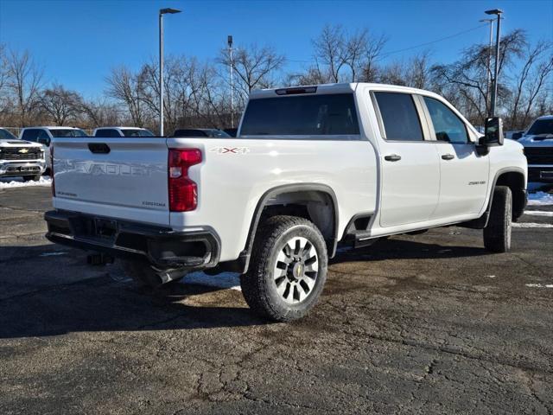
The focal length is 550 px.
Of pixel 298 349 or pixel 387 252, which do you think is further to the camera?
pixel 387 252

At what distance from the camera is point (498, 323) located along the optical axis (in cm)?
457

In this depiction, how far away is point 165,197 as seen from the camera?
12.6ft

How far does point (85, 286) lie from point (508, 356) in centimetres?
404

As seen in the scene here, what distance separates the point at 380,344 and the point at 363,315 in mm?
693

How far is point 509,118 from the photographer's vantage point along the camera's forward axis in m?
41.1

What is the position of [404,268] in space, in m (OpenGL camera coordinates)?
(1.52, -0.72, -6.52)

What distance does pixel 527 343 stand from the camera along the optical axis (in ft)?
13.5

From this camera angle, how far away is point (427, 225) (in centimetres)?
609

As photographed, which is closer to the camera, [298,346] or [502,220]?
[298,346]

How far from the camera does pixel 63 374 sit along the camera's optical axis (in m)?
3.59

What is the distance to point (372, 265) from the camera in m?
6.64

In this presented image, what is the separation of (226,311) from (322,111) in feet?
7.56

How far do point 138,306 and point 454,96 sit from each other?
3762 centimetres

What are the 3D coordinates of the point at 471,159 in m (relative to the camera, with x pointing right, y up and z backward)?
(2.27, 0.56, -6.43)

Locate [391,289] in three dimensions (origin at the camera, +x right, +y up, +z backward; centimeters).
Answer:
(117, -83, -561)

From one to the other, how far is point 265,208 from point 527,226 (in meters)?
6.64

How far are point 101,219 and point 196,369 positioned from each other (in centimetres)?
149

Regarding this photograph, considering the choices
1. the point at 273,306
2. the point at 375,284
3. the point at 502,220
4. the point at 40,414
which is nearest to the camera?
the point at 40,414

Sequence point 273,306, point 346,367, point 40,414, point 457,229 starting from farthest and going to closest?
1. point 457,229
2. point 273,306
3. point 346,367
4. point 40,414

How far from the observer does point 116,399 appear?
3250 mm

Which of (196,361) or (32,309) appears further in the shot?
(32,309)

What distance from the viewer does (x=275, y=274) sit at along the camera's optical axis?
4418 mm
